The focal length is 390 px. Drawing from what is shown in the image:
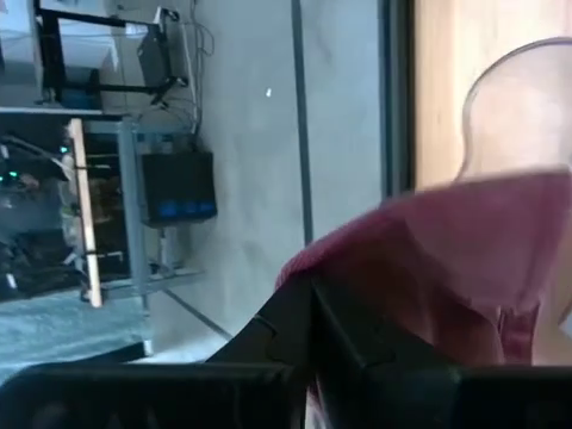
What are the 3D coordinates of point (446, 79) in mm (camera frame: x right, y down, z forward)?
(116, -98, 281)

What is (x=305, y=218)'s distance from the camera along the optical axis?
1.898 m

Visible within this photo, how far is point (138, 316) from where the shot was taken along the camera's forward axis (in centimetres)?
427.1

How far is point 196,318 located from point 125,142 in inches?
64.01

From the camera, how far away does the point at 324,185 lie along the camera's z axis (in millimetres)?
1751

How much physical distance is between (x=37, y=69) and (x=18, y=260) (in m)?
1.416

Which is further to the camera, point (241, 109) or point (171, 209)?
point (171, 209)

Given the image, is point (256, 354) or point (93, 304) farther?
point (93, 304)

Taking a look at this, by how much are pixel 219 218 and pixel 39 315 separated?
2565 millimetres

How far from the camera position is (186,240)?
329.5cm

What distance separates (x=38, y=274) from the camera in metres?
2.933

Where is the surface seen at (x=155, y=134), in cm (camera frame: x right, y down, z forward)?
(-97.5, -60.1, 285.3)

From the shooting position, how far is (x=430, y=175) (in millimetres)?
301

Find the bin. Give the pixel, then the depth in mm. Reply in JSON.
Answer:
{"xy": [539, 82], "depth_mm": 233}

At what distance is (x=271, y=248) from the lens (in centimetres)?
219.3

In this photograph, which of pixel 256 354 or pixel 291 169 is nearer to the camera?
pixel 256 354

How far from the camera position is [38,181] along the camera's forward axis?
2.891 metres

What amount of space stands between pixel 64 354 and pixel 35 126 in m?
2.351
